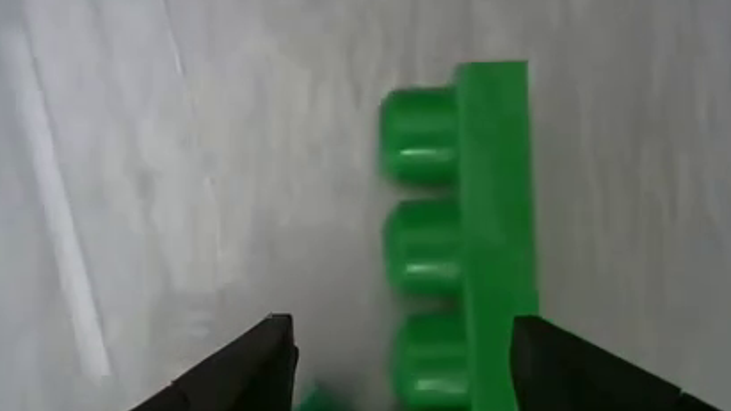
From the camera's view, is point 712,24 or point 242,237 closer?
point 242,237

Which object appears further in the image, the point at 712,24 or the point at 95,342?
the point at 712,24

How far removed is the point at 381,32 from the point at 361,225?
6.4cm

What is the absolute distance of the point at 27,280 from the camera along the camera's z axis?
173mm

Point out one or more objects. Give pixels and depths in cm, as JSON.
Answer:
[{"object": "long green studded brick", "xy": [463, 294], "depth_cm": 15.5}]

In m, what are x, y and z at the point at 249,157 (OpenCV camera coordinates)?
(-0.037, -0.015, 0.186)

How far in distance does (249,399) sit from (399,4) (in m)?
0.155

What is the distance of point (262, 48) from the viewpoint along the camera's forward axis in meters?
0.189

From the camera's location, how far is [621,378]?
78mm

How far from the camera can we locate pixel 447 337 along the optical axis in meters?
0.154

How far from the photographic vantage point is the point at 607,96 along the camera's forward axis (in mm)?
203

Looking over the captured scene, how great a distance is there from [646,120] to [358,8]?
10.5cm

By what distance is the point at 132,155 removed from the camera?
0.181 metres

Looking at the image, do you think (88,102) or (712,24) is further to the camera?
(712,24)

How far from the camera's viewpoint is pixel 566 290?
196 mm

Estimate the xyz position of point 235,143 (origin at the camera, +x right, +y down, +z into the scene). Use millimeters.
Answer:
(-42, -20, 185)

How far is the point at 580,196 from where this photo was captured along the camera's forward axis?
0.653 ft
